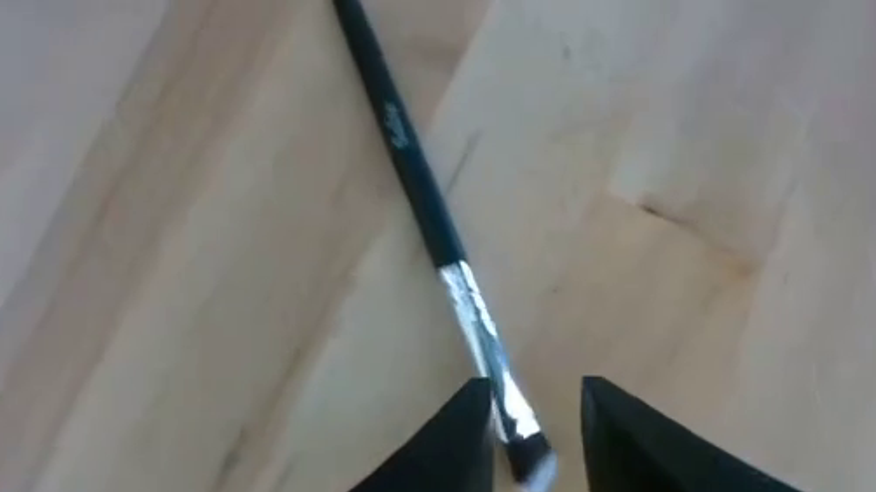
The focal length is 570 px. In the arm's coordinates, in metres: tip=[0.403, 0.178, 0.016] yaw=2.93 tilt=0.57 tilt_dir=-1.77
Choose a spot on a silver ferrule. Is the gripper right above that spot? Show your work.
Silver ferrule: pixel (517, 421)
Spot straight below the gripper: (540, 409)
Offset right in the image ~ -0.006 m
Offset up in the image ~ -0.002 m
Image right, in the arm's axes = (cos(yaw), sin(yaw)) = (cos(2.93), sin(2.93)) = (-0.978, 0.210)
Image up, in the arm's axes = (-sin(yaw), cos(yaw)) = (-0.210, -0.978)
Move = offset right * image right + offset up * image up = -0.006 * (-0.978, 0.210) + (-0.002) * (-0.210, -0.978) = (0.006, 0.001) m
New position = tip + move = (0.403, 0.178) + (0.006, 0.001) = (0.409, 0.179) m
Distance to move = sqrt(0.006**2 + 0.001**2) = 0.006 m
Lined up (within 0.02 m)? 0.006 < 0.02, so yes
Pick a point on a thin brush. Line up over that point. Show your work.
Thin brush: pixel (533, 459)
Spot straight below the gripper: (540, 409)
Offset right in the image ~ -0.002 m
Offset up in the image ~ -0.011 m
Image right, in the arm's axes = (cos(yaw), sin(yaw)) = (cos(2.93), sin(2.93)) = (-0.978, 0.210)
Image up, in the arm's axes = (-sin(yaw), cos(yaw)) = (-0.210, -0.978)
Move = offset right * image right + offset up * image up = -0.002 * (-0.978, 0.210) + (-0.011) * (-0.210, -0.978) = (0.004, 0.010) m
New position = tip + move = (0.403, 0.178) + (0.004, 0.010) = (0.407, 0.188) m
Distance to move = sqrt(0.004**2 + 0.010**2) = 0.011 m
Lined up before the move (within 0.02 m)? 0.011 < 0.02, so yes
